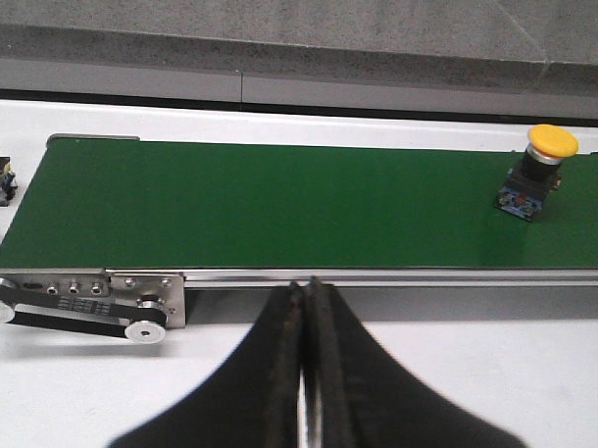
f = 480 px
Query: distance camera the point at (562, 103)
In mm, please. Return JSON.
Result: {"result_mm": 640}
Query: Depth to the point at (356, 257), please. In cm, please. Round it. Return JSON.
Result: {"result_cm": 37}
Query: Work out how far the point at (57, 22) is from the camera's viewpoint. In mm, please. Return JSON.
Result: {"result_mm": 522}
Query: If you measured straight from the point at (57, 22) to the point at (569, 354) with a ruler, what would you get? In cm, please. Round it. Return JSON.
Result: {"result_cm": 60}
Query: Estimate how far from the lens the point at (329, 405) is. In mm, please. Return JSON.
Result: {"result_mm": 71}
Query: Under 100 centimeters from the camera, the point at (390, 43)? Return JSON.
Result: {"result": true}
